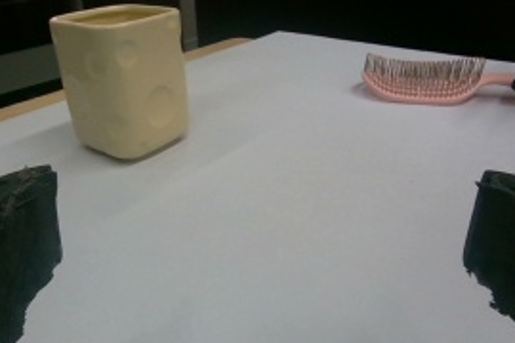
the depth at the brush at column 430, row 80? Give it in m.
0.429 m
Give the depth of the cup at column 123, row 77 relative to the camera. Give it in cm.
30.0 cm
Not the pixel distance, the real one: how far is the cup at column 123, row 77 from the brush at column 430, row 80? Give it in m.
0.317 m
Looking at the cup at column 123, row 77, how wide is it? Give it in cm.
9.9 cm
